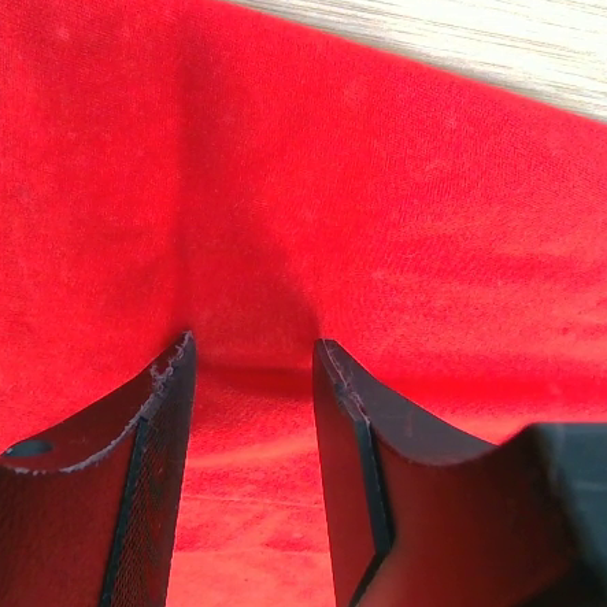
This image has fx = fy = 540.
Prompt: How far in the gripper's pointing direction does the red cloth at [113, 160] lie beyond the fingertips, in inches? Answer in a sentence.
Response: Projected onto the approach axis, the distance from the fingertips to the red cloth at [113, 160] comes to 1.0 inches.

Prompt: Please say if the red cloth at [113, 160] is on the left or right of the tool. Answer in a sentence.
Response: Aligning the TCP with the red cloth at [113, 160] requires a shift to the left.

